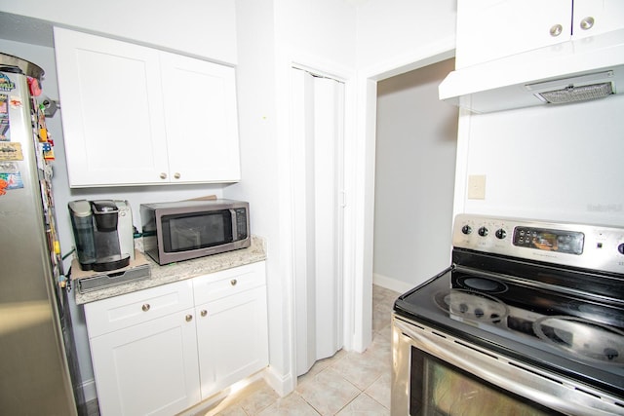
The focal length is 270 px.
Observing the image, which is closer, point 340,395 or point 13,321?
point 13,321

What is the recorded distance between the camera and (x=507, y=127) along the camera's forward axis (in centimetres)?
128

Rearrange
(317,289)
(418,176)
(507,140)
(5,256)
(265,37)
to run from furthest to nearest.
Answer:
(418,176)
(317,289)
(265,37)
(507,140)
(5,256)

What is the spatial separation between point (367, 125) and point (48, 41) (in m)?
1.84

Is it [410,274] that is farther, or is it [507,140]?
[410,274]

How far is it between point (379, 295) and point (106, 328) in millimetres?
2529

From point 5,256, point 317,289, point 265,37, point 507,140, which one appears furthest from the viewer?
point 317,289

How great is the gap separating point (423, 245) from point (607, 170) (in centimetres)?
190

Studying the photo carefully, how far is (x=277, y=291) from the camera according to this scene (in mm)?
1699

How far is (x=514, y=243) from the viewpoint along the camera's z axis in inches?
47.3

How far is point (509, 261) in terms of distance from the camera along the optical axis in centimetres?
121

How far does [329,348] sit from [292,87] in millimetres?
1800

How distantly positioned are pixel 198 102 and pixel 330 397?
2.00 meters

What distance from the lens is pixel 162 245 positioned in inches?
58.1

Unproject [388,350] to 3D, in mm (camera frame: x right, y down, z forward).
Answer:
(602, 1119, 2158)

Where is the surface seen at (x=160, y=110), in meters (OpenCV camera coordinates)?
(-0.86, -0.56, 1.56)

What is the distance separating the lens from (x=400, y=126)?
9.78 feet

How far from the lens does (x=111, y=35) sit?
1.39 meters

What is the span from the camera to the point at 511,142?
50.3 inches

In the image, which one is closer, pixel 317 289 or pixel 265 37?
pixel 265 37

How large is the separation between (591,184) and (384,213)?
2.15 m

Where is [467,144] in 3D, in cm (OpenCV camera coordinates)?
(80, -32, 141)

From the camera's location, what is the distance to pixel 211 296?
5.03ft
